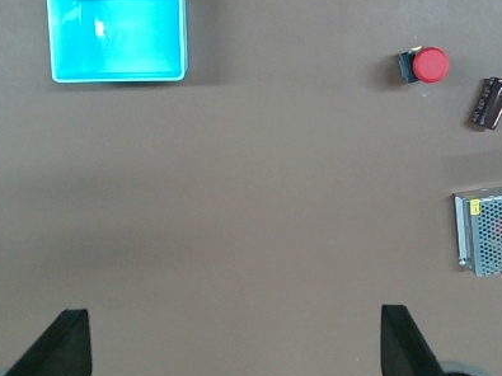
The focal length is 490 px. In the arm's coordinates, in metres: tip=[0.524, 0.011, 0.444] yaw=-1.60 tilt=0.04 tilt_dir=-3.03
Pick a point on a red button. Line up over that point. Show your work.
Red button: at (431, 62)
Going straight down, the gripper lands at: (259, 134)
Error right in the image ≈ 0.189 m
Error up in the image ≈ 0.085 m
Image right, in the arm's axes = (cos(yaw), sin(yaw)) = (cos(-1.60), sin(-1.60)) = (-0.029, -1.000)
Image up, in the arm's axes = (-sin(yaw), cos(yaw)) = (1.000, -0.029)
Move = error right × image right + error up × image up = 0.189 × (-0.029, -1.000) + 0.085 × (1.000, -0.029) = (0.080, -0.191) m
Goal = tip + move = (0.524, 0.011) + (0.080, -0.191) = (0.604, -0.180) m
Length of the move = √(0.080² + (-0.191)²) = 0.207 m
Lined up before the move (within 0.02 m)? 0.207 ≥ 0.02, so no
